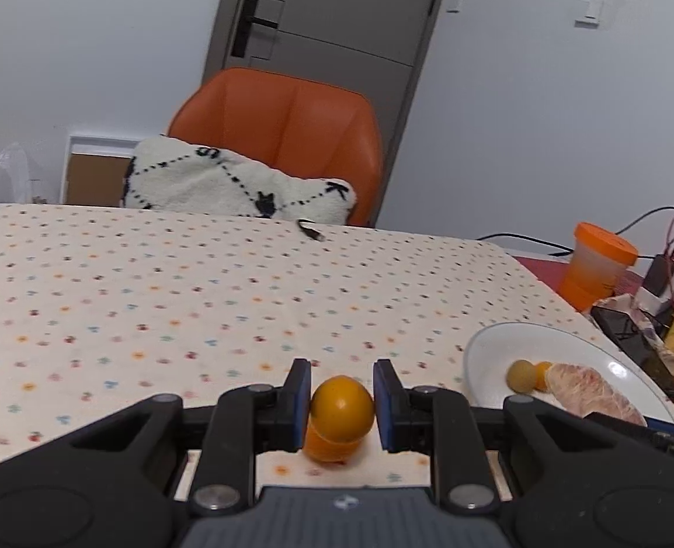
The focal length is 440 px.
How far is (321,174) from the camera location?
95.3 centimetres

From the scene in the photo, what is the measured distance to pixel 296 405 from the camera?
0.108 metres

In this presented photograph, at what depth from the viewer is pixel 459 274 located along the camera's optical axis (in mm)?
534

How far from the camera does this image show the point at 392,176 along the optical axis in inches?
76.01

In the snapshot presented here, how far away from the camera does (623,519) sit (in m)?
0.046

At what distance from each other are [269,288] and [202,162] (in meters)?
0.520

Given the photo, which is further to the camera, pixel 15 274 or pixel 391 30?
pixel 391 30

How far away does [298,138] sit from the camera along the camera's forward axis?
0.955 metres

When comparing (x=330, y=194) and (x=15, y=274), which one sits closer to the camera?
(x=15, y=274)

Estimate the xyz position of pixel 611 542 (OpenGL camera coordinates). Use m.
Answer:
(0.038, -0.038, -0.043)

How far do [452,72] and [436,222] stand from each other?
60.8 cm

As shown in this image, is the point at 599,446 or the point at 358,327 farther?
the point at 358,327

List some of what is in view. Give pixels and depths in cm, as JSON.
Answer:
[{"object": "small orange fruit", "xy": [341, 417], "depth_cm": 13.1}, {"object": "counter", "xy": [115, 285], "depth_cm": 33.5}]

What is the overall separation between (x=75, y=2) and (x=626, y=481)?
5.924 ft

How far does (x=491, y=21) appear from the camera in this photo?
4.335 feet

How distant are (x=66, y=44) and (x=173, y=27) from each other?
0.422 meters

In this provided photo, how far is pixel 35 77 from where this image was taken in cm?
122.2

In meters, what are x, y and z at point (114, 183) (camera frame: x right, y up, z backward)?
(-0.827, 0.330, -1.438)
